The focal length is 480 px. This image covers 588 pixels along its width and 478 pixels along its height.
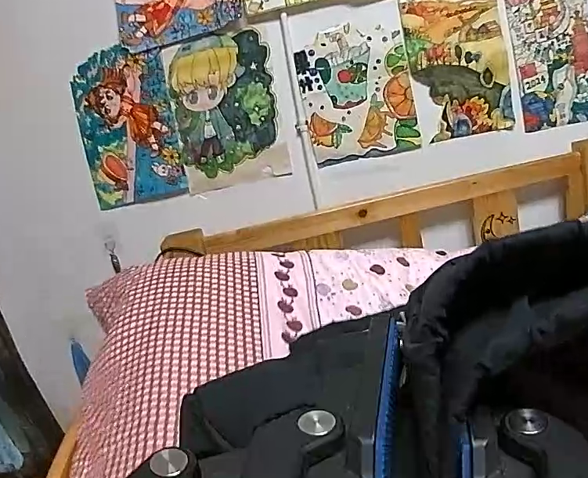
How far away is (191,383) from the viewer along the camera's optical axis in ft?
1.498

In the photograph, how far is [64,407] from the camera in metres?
1.290

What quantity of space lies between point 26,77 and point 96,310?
726 mm

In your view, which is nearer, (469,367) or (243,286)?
(469,367)

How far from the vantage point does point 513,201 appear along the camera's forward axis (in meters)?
1.062

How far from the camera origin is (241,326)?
1.745ft

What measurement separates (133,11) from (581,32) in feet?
3.604

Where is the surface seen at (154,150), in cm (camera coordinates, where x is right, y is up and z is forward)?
(-32.8, 19.5, 107.5)

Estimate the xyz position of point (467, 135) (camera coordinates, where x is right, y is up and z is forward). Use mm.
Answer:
(406, 246, 1073)

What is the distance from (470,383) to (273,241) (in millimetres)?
1004

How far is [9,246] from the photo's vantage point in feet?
3.752

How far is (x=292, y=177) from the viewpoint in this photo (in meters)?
1.100

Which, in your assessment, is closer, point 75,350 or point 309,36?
point 309,36

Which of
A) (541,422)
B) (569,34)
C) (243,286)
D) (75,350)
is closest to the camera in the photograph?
(541,422)

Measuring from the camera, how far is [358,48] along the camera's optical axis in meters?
1.010

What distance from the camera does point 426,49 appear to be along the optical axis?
1011 mm

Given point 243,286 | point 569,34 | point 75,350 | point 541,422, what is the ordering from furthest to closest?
point 75,350, point 569,34, point 243,286, point 541,422

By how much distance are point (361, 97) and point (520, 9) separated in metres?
0.451

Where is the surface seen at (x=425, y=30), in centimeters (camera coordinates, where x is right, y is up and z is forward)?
(28.2, 47.2, 99.5)

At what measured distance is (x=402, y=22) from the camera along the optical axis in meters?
0.990

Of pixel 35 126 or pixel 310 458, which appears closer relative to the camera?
pixel 310 458

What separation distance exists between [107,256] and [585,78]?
1294 millimetres

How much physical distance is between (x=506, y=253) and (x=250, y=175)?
1015 mm
